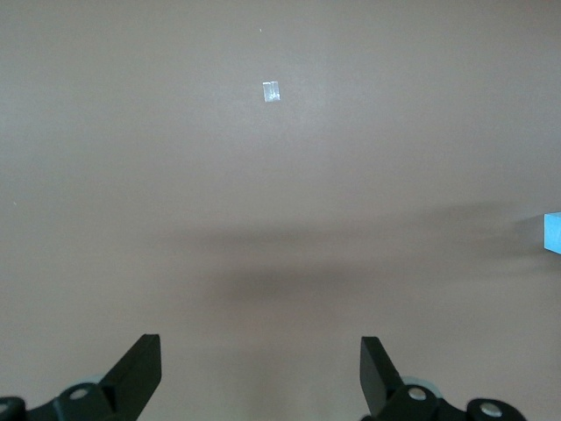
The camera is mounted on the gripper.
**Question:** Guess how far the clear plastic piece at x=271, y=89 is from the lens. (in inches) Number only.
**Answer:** 20.9

